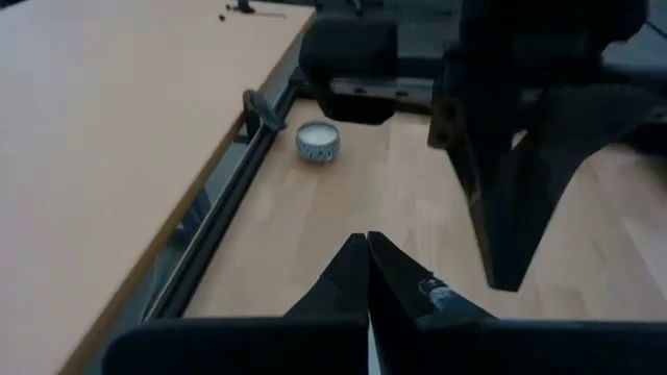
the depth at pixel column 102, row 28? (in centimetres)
83.6
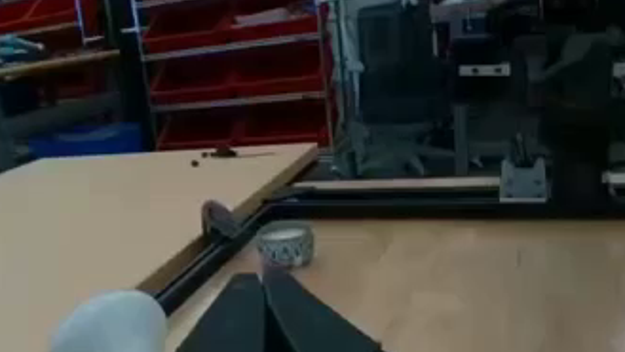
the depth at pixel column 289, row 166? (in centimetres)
115.9
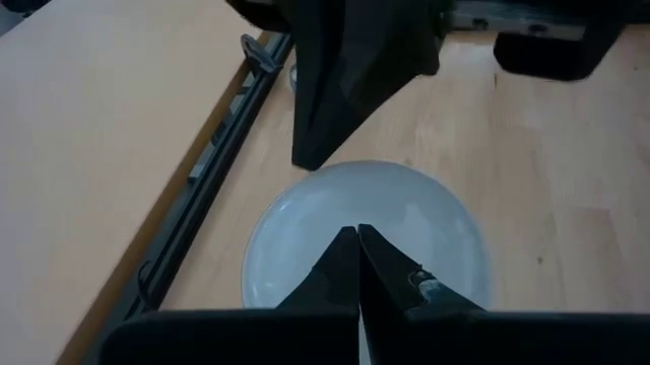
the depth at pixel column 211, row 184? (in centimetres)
37.2
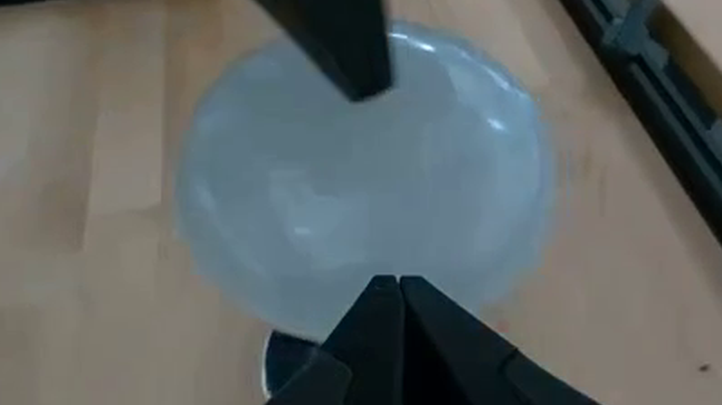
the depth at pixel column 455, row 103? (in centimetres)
15.2
